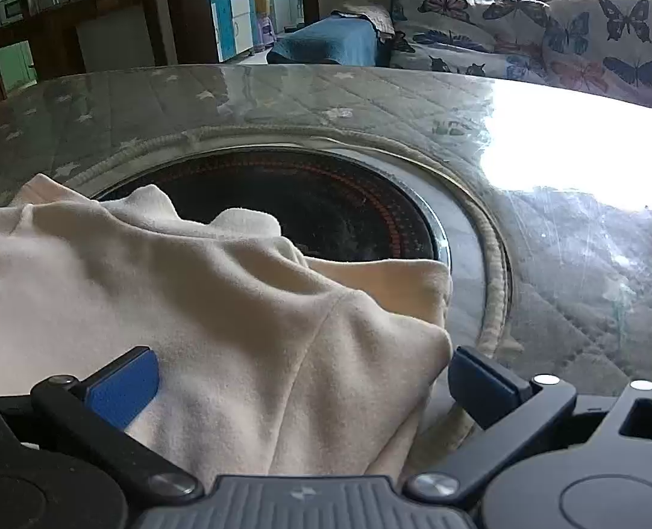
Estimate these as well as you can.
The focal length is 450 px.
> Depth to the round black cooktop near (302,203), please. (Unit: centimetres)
25.6 cm.
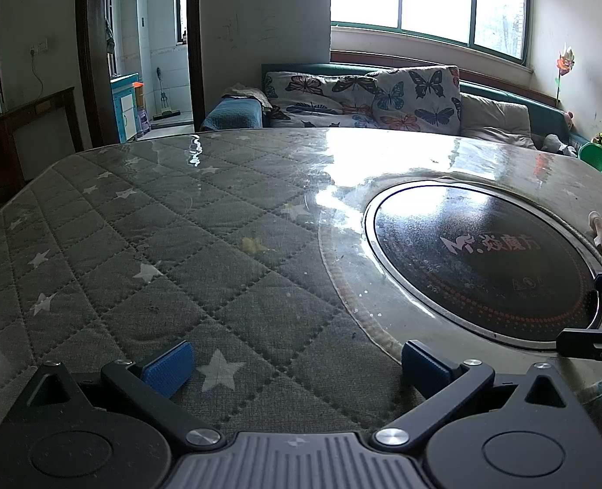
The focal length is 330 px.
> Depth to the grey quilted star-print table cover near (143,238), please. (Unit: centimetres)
24.0 cm.
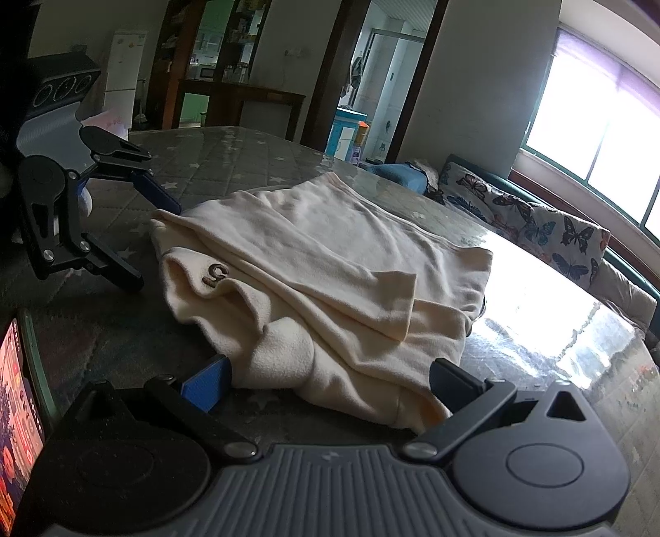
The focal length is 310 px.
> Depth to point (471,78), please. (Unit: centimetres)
152.0 cm.
